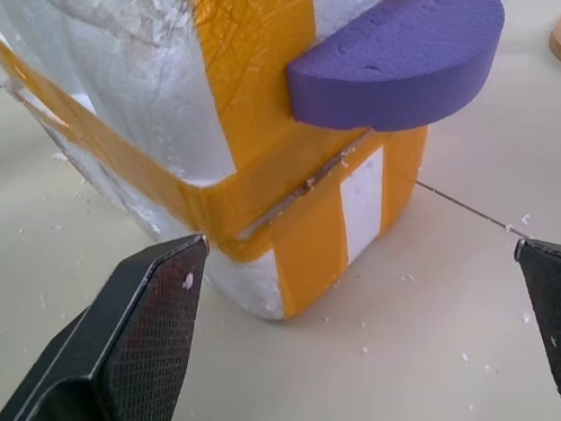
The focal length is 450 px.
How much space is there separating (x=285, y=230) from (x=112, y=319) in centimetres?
14.2

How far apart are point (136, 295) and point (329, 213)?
0.165 meters

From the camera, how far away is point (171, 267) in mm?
82

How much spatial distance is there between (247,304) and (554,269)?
0.193 metres

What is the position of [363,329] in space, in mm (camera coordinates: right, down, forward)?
(51, 73, 266)

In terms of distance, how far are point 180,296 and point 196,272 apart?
0.034 feet

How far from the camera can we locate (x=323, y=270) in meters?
0.257

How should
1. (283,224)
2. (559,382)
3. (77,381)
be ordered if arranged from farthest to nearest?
1. (283,224)
2. (559,382)
3. (77,381)

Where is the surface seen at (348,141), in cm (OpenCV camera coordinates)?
(3.2, -3.2, 20.7)

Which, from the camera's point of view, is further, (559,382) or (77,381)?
(559,382)

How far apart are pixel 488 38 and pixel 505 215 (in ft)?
0.658

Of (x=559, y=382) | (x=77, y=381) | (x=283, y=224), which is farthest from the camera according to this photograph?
(x=283, y=224)

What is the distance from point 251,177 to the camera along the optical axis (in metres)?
0.158

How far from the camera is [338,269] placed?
271 millimetres

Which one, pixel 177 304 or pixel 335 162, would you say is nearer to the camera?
pixel 177 304

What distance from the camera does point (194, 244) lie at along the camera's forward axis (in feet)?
0.309

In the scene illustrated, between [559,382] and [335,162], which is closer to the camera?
[559,382]

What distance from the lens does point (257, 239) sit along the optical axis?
191 millimetres

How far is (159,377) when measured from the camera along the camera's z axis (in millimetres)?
73

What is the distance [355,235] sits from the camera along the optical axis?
0.870 feet

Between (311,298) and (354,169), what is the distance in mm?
87

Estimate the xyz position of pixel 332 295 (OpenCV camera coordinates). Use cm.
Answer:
(3.4, 5.5, 28.5)

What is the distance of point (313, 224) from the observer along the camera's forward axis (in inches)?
8.70
